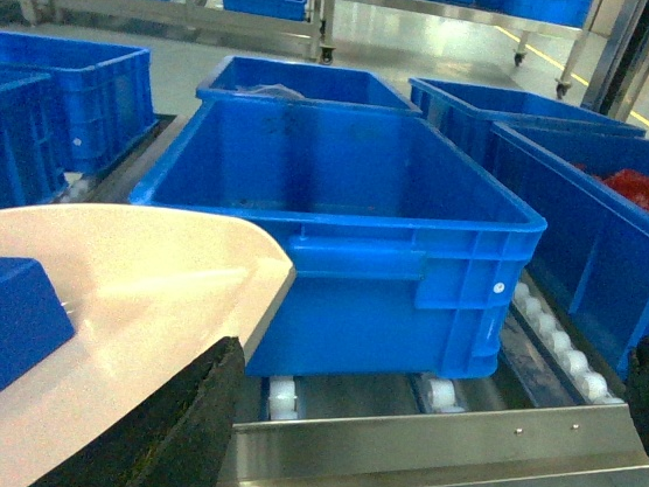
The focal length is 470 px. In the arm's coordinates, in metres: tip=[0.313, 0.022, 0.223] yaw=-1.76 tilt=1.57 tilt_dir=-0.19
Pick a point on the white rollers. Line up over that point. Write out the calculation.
White rollers: at (281, 396)
Spot straight below the gripper: below the image
Gap right in the image ≈ -0.056 m
Gap up in the image ≈ 0.209 m
Image right, in the arm's axes = (cos(yaw), sin(yaw)) = (cos(-1.76), sin(-1.76)) = (-0.188, -0.982)
Image up, in the arm's axes = (-sin(yaw), cos(yaw)) = (0.982, -0.188)
Move = gap right × image right + gap up × image up = -0.056 × (-0.188, -0.982) + 0.209 × (0.982, -0.188) = (0.216, 0.016) m
Target = tip + move = (0.313, 0.022) + (0.216, 0.016) = (0.529, 0.038) m
Length of the move = √(0.216² + 0.016²) = 0.217 m
Lined up before moving (within 0.02 m)? 0.217 ≥ 0.02, so no
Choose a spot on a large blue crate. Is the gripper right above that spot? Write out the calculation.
Large blue crate: at (351, 228)
Spot straight below the gripper: below the image
Gap right in the image ≈ -0.020 m
Gap up in the image ≈ 0.224 m
Image right, in the arm's axes = (cos(yaw), sin(yaw)) = (cos(-1.76), sin(-1.76)) = (-0.188, -0.982)
Image up, in the arm's axes = (-sin(yaw), cos(yaw)) = (0.982, -0.188)
Move = gap right × image right + gap up × image up = -0.020 × (-0.188, -0.982) + 0.224 × (0.982, -0.188) = (0.224, -0.022) m
Target = tip + move = (0.313, 0.022) + (0.224, -0.022) = (0.537, 0.000) m
Length of the move = √(0.224² + (-0.022)²) = 0.225 m
Lined up (within 0.02 m)? 0.225 ≥ 0.02, so no
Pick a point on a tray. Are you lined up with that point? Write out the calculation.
Tray: at (141, 298)
Spot straight below the gripper: below the image
Gap right in the image ≈ -0.135 m
Gap up in the image ≈ 0.147 m
Image right, in the arm's axes = (cos(yaw), sin(yaw)) = (cos(-1.76), sin(-1.76)) = (-0.188, -0.982)
Image up, in the arm's axes = (-sin(yaw), cos(yaw)) = (0.982, -0.188)
Move = gap right × image right + gap up × image up = -0.135 × (-0.188, -0.982) + 0.147 × (0.982, -0.188) = (0.170, 0.105) m
Target = tip + move = (0.313, 0.022) + (0.170, 0.105) = (0.483, 0.127) m
Length of the move = √(0.170² + 0.105²) = 0.200 m
Lined up (within 0.02 m)? 0.200 ≥ 0.02, so no
